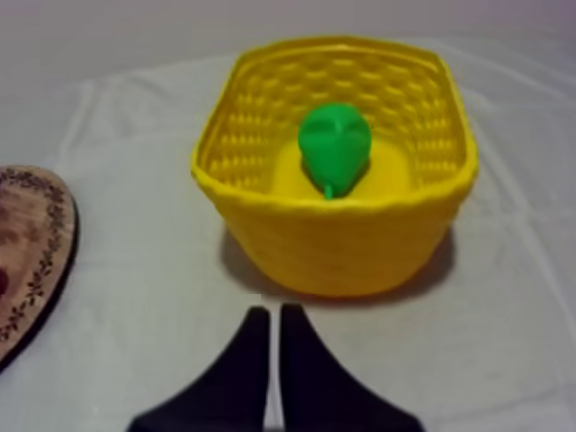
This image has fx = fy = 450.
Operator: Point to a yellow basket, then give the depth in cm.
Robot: (x=330, y=247), 26.3 centimeters
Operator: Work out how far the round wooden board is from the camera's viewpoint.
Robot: About 35.6 centimeters
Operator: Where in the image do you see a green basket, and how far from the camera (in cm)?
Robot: Green basket not visible
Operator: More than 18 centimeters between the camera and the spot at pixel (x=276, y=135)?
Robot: Yep
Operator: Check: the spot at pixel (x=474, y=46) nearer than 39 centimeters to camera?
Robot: Nope
